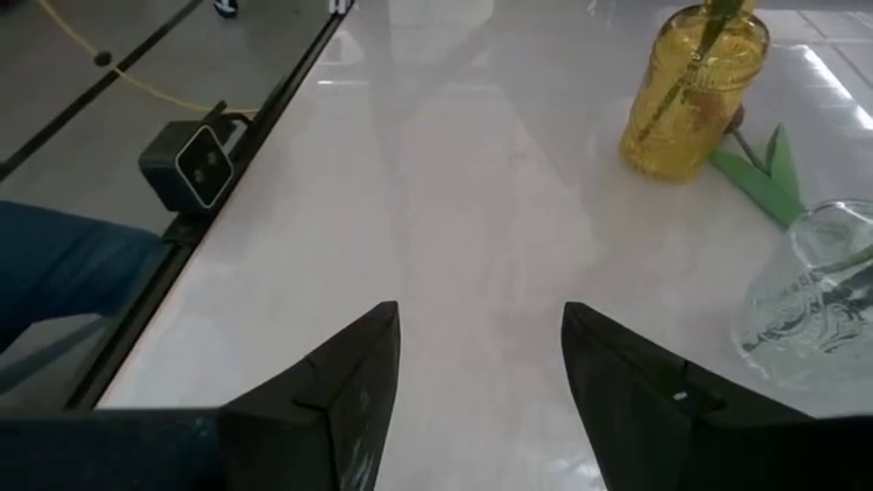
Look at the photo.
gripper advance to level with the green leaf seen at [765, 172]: 22 cm.
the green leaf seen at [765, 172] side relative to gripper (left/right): Right.
